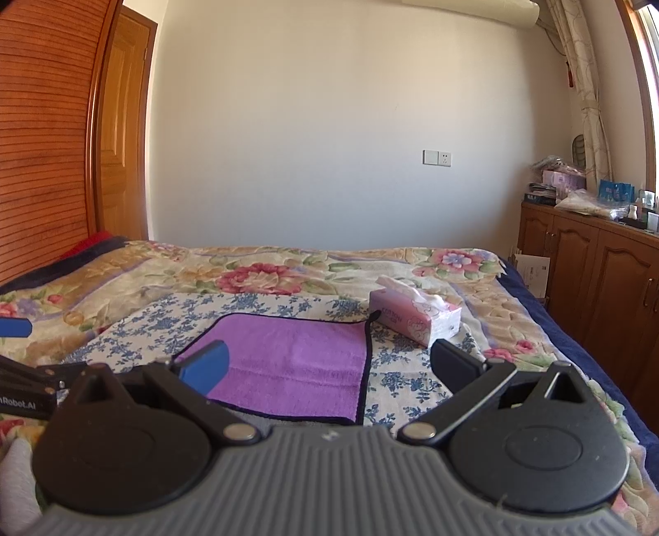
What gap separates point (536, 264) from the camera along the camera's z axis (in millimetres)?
1364

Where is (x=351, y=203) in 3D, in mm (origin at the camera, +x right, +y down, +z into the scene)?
(121, -391, 1760)

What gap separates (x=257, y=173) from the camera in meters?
1.77

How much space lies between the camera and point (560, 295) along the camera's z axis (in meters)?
1.18

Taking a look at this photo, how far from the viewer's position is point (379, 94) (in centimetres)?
155.4

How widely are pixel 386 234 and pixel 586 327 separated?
122.4cm

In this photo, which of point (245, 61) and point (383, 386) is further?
point (245, 61)

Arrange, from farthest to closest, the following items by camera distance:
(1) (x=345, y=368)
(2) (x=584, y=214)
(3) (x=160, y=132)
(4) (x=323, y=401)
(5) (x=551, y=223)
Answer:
(3) (x=160, y=132) → (5) (x=551, y=223) → (2) (x=584, y=214) → (1) (x=345, y=368) → (4) (x=323, y=401)

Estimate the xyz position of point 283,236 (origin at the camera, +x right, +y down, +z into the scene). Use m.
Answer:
(-0.297, -0.211, 1.864)

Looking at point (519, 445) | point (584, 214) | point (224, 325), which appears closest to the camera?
point (519, 445)

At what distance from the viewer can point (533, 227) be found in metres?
1.49

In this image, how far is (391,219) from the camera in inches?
69.28

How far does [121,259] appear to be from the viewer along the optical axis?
0.85 m

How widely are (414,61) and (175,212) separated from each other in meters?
1.84

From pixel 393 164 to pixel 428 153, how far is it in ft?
0.72

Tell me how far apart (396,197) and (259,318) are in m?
1.36

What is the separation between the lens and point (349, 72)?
60.26 inches

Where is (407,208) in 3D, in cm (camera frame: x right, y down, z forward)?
(44.9, -36.2, 172.9)

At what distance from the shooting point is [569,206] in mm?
1114

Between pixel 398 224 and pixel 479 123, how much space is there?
819 mm

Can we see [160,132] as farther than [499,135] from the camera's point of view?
Yes

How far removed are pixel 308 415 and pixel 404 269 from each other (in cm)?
68.0

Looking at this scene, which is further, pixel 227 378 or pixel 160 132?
pixel 160 132
